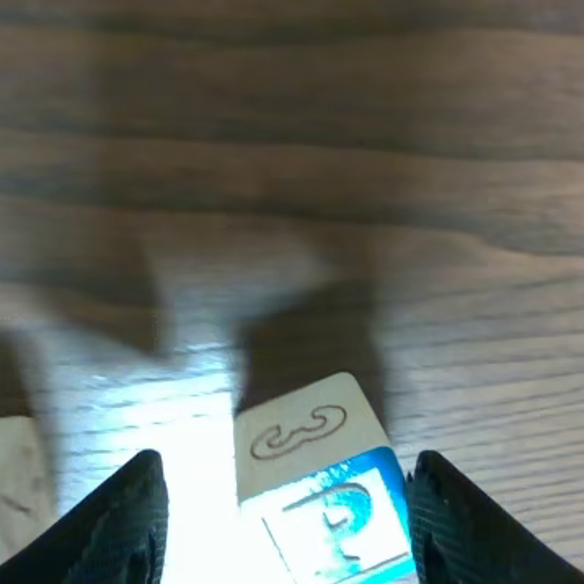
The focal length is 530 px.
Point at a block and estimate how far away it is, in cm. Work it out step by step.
Position in the image: (317, 464)
Endpoints: (244, 518), (400, 466)
Size in the image = √((400 - 244)² + (518 - 466)²) = 164 px
Actual size ≈ 2.9 cm
Distance = focal length × actual size / size in the image = 530 × 2.9 / 164 = 9.4 cm
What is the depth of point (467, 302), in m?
0.119
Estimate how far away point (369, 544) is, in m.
0.096
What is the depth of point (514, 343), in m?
0.124
